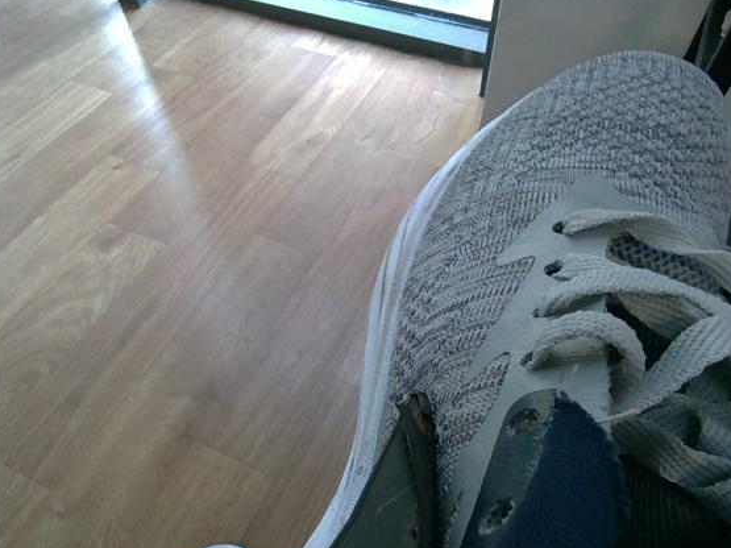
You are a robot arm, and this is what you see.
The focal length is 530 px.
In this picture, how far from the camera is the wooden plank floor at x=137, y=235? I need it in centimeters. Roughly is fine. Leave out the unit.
81
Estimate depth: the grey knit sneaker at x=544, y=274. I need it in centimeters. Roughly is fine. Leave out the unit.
9
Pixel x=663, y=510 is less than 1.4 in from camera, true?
No.
